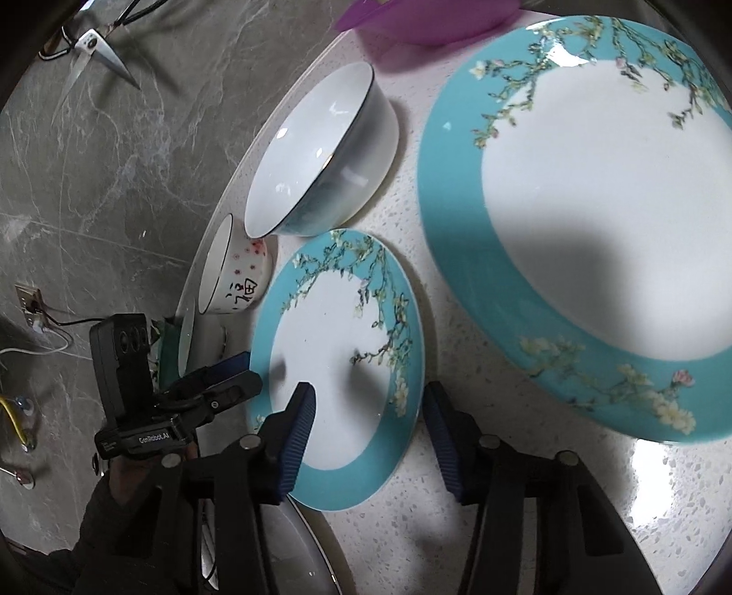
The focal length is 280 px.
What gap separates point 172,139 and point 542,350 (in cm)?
38.9

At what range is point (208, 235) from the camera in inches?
13.13

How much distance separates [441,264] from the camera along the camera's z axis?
82mm

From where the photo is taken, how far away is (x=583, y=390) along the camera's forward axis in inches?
1.93

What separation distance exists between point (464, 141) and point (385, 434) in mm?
144

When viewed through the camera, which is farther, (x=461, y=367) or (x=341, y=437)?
(x=341, y=437)

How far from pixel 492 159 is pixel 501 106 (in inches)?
1.33

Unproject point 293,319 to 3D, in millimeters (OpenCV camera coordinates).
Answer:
(-53, 2, 211)

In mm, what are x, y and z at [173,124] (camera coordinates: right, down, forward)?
(-222, -224, 214)

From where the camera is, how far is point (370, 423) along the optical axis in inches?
5.66

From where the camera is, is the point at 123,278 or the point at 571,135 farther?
the point at 123,278

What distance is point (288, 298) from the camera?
214 mm

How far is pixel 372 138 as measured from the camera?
117 millimetres

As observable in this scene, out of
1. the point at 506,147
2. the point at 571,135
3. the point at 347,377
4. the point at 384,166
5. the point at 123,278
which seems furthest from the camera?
the point at 123,278

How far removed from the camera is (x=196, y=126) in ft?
0.750

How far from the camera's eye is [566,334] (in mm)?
66

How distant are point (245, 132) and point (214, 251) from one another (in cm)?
15.1
